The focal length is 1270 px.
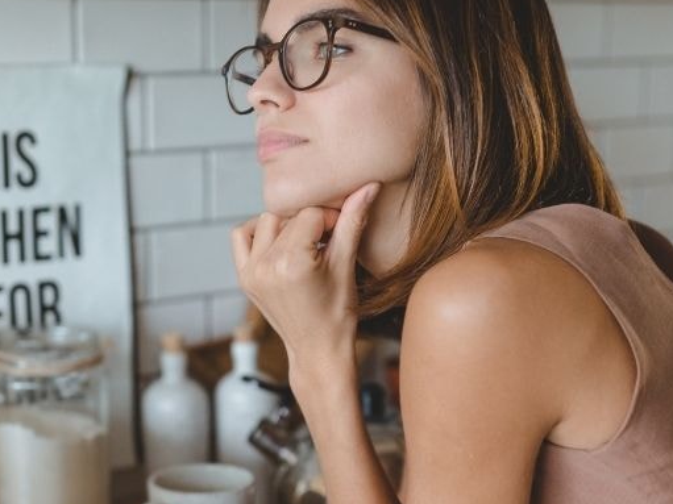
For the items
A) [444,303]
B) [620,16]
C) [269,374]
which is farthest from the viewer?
[620,16]

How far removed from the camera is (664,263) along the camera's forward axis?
3.66ft

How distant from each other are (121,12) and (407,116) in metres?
0.49

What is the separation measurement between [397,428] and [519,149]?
45cm

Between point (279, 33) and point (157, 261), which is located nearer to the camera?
point (279, 33)

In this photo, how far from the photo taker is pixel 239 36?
147 centimetres

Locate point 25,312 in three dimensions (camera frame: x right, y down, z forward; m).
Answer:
(-0.34, 0.07, 1.35)

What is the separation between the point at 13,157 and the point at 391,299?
485 mm

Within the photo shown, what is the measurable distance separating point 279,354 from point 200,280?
13 centimetres

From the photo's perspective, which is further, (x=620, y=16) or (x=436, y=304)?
(x=620, y=16)

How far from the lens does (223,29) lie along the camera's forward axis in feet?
4.79

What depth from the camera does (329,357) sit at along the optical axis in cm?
103

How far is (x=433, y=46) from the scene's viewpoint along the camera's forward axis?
100 cm

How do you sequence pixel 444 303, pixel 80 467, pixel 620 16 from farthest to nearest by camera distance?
pixel 620 16
pixel 80 467
pixel 444 303

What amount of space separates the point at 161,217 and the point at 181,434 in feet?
0.82

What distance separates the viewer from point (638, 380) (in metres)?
0.91

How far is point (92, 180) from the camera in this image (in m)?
1.37

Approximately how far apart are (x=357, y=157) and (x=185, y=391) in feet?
1.52

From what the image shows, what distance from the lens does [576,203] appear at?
1.03m

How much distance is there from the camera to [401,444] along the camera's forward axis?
135 centimetres

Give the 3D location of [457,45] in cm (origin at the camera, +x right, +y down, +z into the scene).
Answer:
(9, -16, 100)

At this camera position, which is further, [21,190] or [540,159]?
[21,190]

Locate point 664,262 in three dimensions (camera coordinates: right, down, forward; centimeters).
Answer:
(28, 1, 111)
